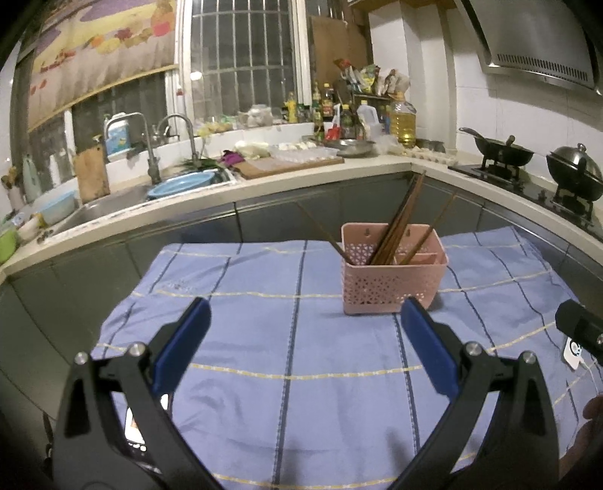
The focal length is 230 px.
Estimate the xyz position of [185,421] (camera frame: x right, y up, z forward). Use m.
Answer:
(-0.151, -0.232, 0.196)

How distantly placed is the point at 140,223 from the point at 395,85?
139.8 centimetres

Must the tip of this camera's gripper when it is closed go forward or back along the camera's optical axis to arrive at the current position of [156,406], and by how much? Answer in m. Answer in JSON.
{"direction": "back", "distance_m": 0.086}

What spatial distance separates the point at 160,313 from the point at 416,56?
1.629m

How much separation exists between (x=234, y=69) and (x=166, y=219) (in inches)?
42.31

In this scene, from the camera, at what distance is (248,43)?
1029mm

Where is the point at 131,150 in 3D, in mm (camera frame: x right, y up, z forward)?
(-847, 430, 840)

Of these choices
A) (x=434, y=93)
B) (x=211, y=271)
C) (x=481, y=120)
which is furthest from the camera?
(x=434, y=93)

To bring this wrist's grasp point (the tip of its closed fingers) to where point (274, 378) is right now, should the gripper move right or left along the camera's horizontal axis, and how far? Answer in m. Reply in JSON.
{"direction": "left", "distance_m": 0.040}

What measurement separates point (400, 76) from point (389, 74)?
7.6cm

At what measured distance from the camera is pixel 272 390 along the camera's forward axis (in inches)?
9.91

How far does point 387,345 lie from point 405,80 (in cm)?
134.3

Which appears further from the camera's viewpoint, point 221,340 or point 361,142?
point 361,142

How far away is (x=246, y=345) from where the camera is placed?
31.1 cm

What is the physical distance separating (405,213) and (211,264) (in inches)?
15.94

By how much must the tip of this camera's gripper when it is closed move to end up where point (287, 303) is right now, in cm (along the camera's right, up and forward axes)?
(-3.1, -7.7, 25.8)

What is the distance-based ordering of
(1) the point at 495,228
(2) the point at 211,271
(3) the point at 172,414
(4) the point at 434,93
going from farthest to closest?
1. (4) the point at 434,93
2. (1) the point at 495,228
3. (2) the point at 211,271
4. (3) the point at 172,414

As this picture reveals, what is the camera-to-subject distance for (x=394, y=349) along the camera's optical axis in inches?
11.64

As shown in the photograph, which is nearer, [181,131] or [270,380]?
[270,380]

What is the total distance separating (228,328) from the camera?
1.102 feet

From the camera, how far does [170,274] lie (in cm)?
45.2

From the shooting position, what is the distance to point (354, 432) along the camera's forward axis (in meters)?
0.197

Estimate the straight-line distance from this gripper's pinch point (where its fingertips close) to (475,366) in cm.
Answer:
9.6

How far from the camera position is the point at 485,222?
25.53 inches

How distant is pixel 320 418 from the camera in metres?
0.218

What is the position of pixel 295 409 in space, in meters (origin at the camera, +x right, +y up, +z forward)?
(-0.012, -0.209, 0.229)

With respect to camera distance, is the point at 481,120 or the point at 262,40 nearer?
the point at 481,120
